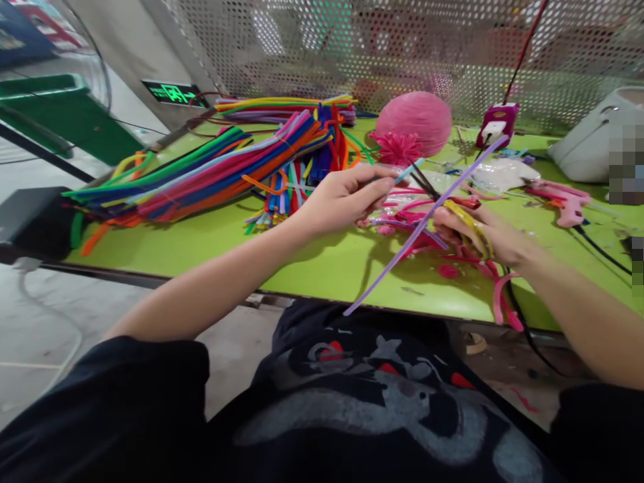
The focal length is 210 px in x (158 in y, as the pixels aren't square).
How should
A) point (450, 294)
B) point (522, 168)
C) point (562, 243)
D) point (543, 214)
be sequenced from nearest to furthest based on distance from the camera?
point (450, 294), point (562, 243), point (543, 214), point (522, 168)

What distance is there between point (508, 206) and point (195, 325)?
492 millimetres

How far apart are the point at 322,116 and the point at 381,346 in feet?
1.919

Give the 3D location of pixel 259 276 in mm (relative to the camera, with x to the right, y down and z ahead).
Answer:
(-63, 50, 241)

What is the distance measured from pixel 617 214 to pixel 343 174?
508 mm

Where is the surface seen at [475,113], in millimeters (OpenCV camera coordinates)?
(405, -452, 491)

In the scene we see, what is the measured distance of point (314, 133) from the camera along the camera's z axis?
34.8 centimetres

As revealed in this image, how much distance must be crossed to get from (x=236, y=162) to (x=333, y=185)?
213 millimetres

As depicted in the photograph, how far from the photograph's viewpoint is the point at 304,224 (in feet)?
0.707

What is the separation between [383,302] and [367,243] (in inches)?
4.23

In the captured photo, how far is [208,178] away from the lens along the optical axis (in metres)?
0.345

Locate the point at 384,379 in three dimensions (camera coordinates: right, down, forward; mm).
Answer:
(60, 176, 193)

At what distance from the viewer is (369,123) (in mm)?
514

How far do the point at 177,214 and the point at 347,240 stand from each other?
9.79 inches

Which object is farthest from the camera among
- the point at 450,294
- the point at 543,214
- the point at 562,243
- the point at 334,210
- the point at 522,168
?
the point at 522,168

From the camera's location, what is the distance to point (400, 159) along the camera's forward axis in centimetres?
38.6

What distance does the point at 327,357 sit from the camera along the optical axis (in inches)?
10.51

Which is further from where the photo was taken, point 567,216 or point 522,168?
point 522,168

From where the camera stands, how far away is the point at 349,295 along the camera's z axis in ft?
0.825

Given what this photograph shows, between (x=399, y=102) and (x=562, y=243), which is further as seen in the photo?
(x=399, y=102)

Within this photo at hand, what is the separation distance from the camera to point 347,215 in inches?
8.05

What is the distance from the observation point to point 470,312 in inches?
8.45

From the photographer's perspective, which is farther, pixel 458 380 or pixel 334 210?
pixel 458 380
